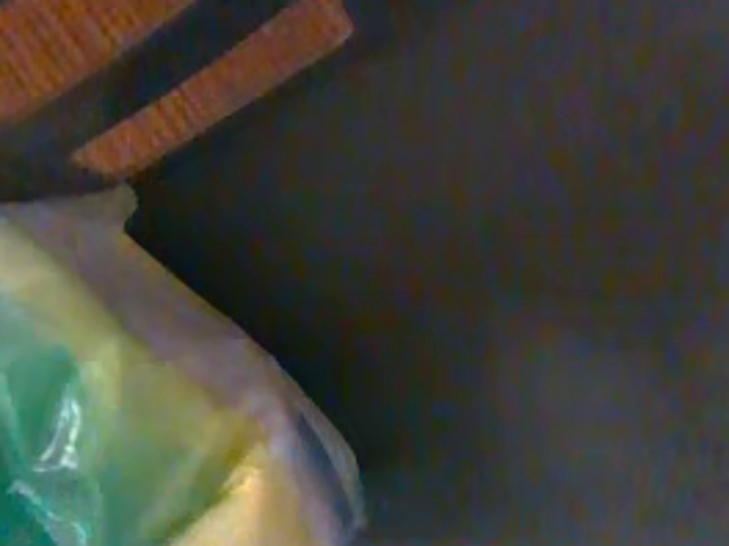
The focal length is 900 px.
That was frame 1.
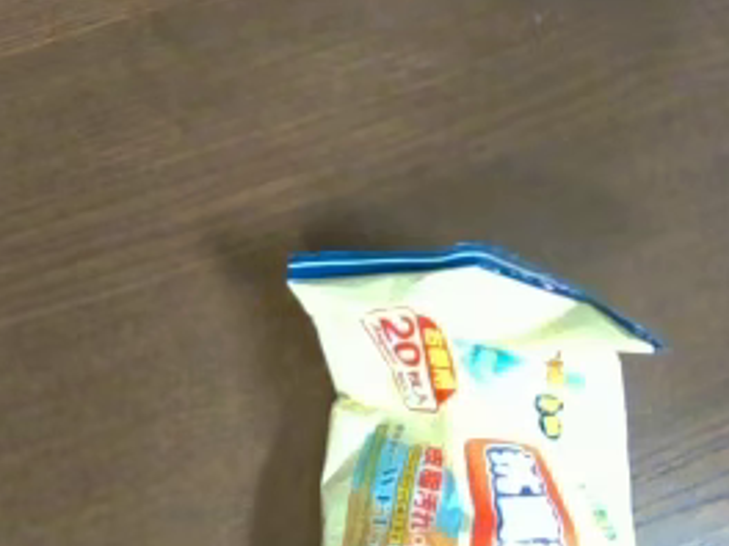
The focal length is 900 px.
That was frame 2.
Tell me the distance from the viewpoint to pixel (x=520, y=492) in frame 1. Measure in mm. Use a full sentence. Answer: Looking through the camera, pixel (x=520, y=492) in frame 1 is about 114 mm away.
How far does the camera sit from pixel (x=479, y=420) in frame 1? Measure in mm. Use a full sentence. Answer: From the lens, pixel (x=479, y=420) in frame 1 is about 114 mm away.
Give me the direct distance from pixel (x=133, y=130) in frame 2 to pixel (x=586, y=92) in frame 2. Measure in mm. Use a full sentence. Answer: From pixel (x=133, y=130) in frame 2 to pixel (x=586, y=92) in frame 2 it is 190 mm.
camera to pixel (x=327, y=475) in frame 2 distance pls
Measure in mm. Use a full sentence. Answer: The camera's distance to pixel (x=327, y=475) in frame 2 comes out to 344 mm.
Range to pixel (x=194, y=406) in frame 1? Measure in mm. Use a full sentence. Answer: By my estimate, pixel (x=194, y=406) in frame 1 is 85 mm from the camera.
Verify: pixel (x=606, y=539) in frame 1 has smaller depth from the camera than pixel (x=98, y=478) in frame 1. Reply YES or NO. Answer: NO.
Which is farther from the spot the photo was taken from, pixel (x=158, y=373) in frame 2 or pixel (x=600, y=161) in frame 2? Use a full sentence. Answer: Of pixel (x=158, y=373) in frame 2 and pixel (x=600, y=161) in frame 2, the more distant from the viewpoint is pixel (x=600, y=161) in frame 2.
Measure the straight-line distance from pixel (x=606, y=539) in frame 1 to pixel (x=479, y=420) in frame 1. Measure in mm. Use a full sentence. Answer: Taking depth into account, pixel (x=606, y=539) in frame 1 and pixel (x=479, y=420) in frame 1 are 20 mm apart.
